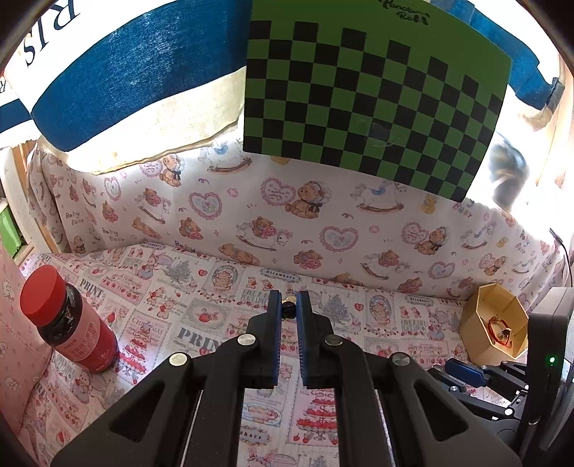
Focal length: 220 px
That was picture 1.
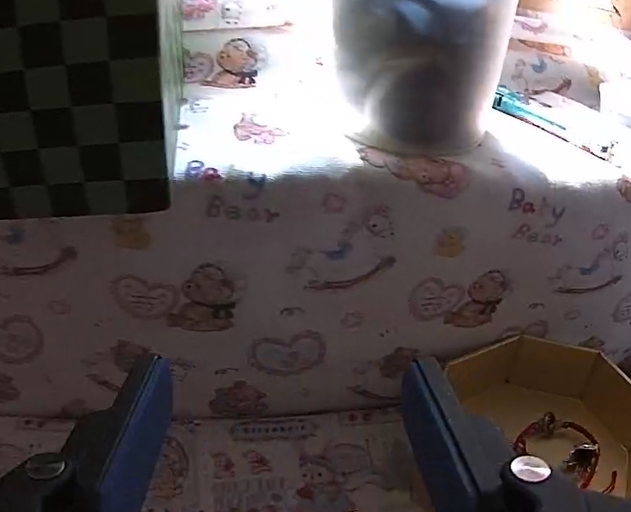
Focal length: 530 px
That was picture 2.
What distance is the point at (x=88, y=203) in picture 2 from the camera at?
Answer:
15.8 cm
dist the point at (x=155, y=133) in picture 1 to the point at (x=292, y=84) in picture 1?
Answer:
9.8 cm
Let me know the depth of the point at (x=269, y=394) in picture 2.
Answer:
26.1 cm
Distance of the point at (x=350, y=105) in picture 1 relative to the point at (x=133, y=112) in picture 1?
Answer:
13.9 cm
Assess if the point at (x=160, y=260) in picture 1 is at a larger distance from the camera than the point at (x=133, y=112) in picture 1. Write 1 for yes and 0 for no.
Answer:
1
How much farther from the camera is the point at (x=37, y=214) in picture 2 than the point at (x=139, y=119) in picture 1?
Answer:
4.8 cm
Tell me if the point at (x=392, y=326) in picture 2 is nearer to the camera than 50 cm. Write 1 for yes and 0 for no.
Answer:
1
